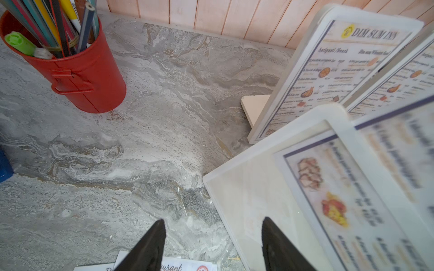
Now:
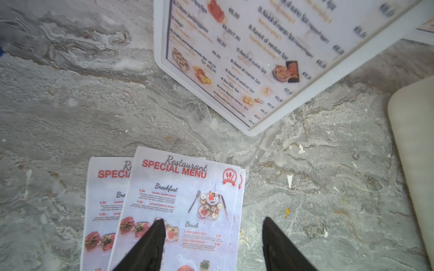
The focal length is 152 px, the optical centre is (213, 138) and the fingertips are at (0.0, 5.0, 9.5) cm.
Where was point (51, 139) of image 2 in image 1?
[40, 252]
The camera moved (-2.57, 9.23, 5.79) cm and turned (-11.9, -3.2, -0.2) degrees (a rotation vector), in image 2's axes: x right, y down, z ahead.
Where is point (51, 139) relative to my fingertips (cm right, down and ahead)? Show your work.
In image 1: (40, 252)
Lens distortion: small, but non-square pixels can throw off triangulation
Depth by eye ~ 17.6 cm
Right of the camera = (x - centre x) * depth / focal length = (51 - 213) * 17.6 / 152 = -18.8 cm
Down from the camera = (y - centre y) * depth / focal length = (139 - 138) * 17.6 / 152 = 0.1 cm
Offset = (right, down, depth) - fingertips = (-18.8, 0.1, 17.6) - (0.0, 5.0, 9.5) = (-18.8, -4.9, 8.1) cm
Is that point where the fingertips would close? no
